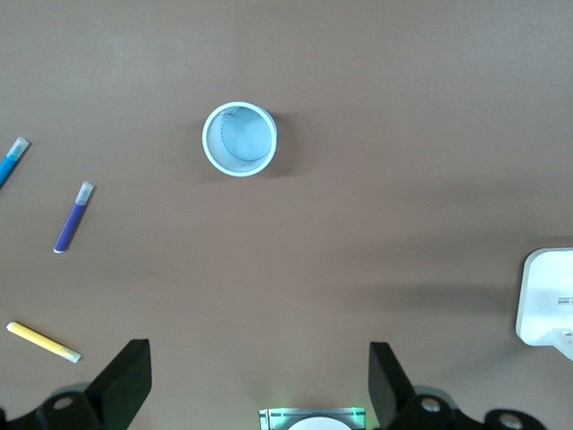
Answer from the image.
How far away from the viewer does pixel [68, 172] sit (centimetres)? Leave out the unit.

57.5

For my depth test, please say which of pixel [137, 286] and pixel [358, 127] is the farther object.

pixel [137, 286]

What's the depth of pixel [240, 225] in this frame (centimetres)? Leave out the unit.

58.7

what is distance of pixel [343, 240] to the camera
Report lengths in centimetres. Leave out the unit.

58.7

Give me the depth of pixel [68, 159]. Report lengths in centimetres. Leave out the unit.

56.9

